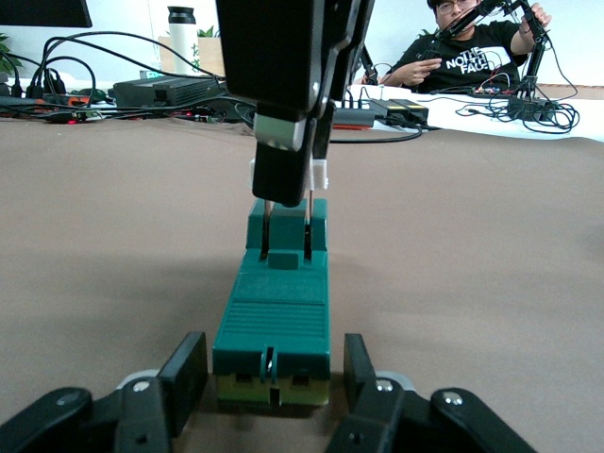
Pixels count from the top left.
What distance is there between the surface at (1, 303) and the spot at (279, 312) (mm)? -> 159
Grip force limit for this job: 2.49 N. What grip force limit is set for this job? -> 2.49 N
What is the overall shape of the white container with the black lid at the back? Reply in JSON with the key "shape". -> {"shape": "cylinder"}
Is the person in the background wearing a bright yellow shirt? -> No, the person's shirt is black with white lettering.
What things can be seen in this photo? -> There are black gripper fingers, a robot arm, a teal plastic object, a brown table surface, cables, electronic boxes, a bottle, some green leaves and a person.
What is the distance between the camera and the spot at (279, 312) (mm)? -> 149
